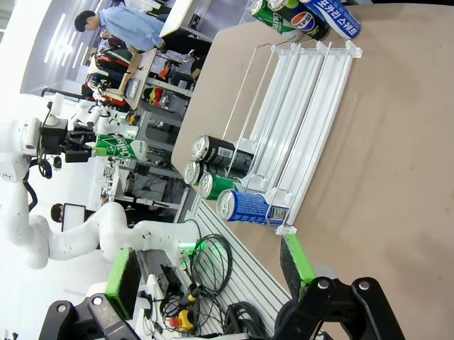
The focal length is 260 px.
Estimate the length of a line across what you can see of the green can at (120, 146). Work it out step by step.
Real size ≈ 5.0 cm
Edges: (119, 157), (121, 137)
Apparent size = √((121 − 119)² + (157 − 137)²) = 20 px
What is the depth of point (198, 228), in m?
1.047
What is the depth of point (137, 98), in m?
2.117
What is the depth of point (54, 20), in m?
3.214
